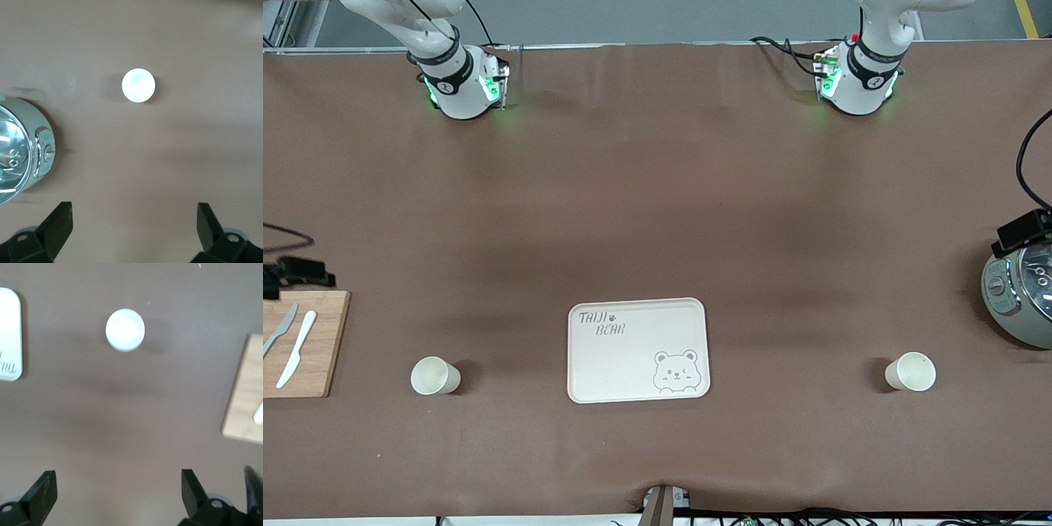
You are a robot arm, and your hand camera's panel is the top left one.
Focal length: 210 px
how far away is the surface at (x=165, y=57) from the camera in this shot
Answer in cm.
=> Estimated at 56.5 cm.
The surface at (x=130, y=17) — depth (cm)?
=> 55.6 cm from the camera.
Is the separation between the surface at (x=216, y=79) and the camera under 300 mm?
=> No.
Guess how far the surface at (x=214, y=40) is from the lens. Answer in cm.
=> Looks like 55.4 cm.
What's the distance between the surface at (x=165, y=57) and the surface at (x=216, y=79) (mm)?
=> It's about 152 mm.
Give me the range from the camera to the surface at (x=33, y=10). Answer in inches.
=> 22.2 in from the camera.
